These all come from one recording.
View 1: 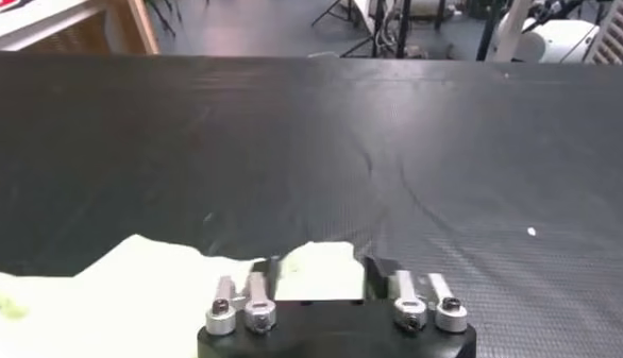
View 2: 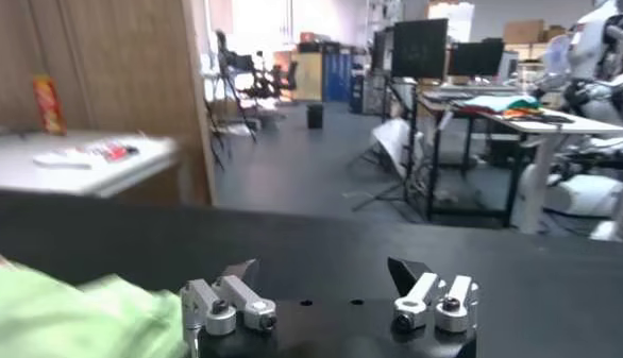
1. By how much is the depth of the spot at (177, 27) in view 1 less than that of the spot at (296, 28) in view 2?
3353 millimeters
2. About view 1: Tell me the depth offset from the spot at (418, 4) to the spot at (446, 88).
about -2721 millimeters
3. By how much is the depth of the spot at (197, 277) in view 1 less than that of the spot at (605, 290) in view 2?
183 millimeters
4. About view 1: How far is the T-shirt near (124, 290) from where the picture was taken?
about 235 millimeters
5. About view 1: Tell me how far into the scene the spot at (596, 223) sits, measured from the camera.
about 265 millimeters
